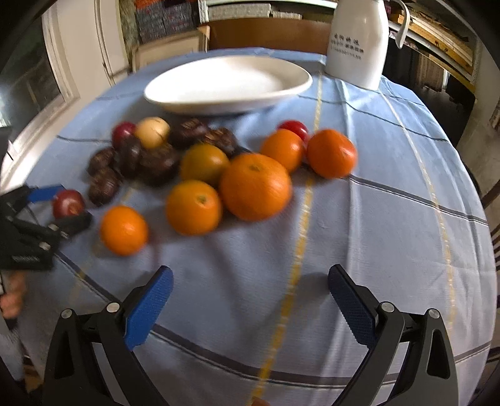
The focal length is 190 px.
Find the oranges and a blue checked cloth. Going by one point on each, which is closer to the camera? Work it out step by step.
Oranges: pixel (255, 186), depth ≈ 11.5 cm
Blue checked cloth: pixel (375, 187), depth ≈ 15.6 cm
Depths: 11.5 < 15.6
Closer to the camera: oranges
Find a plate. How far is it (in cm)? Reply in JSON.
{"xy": [228, 84], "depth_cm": 27.0}
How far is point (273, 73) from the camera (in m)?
0.292
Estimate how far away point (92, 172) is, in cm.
16.7
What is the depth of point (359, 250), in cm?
12.3
